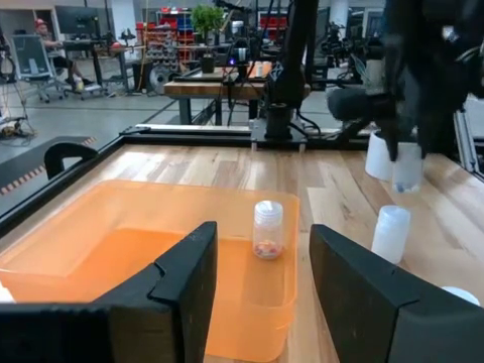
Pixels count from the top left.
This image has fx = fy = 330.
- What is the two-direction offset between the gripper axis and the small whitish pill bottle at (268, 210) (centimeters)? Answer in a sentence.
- The sideways and vertical offset from the gripper's axis to the small whitish pill bottle at (268, 210) is 2.3 centimetres to the right and 9.7 centimetres down.
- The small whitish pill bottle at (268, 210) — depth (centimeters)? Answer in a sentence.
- The camera is separated from the small whitish pill bottle at (268, 210) by 36.6 centimetres.
